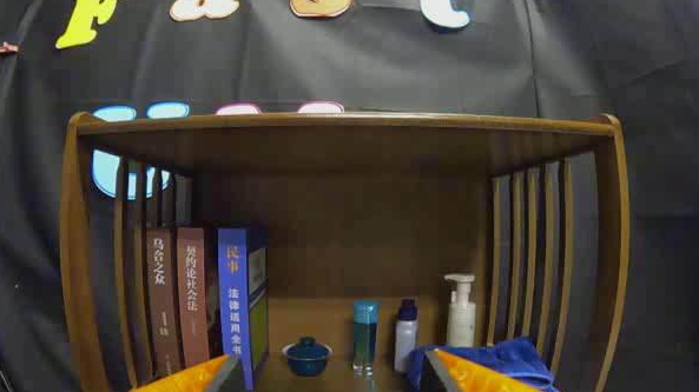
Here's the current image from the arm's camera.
depth to the teal bottle at pixel (367, 336) = 55 centimeters
the pump bottle at pixel (462, 309) range from camera = 55 centimeters
nearer the camera, point (614, 281) or the blue cloth at pixel (501, 359) = point (614, 281)
far object point (215, 216) vs the small dark lidded bowl at pixel (308, 354) = point (215, 216)
depth margin point (224, 33) over point (81, 188) = 71 centimeters
point (105, 250) observed depth = 90 centimeters
measured depth of point (100, 121) = 32 centimeters
